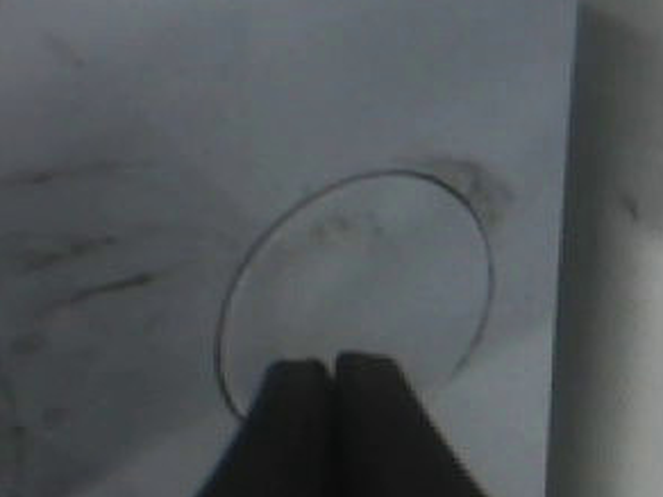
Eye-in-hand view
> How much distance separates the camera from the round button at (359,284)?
13.1 centimeters.
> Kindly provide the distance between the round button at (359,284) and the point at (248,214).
1.8 centimeters or so.
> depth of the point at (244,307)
The depth is 12.4 centimeters.
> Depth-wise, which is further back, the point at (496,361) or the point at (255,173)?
The point at (496,361), it's more distant.
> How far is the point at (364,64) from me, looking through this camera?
About 11.9 centimeters from the camera.
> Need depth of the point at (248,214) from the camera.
That's 11.9 centimeters.
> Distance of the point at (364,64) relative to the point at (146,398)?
roughly 4.3 centimeters
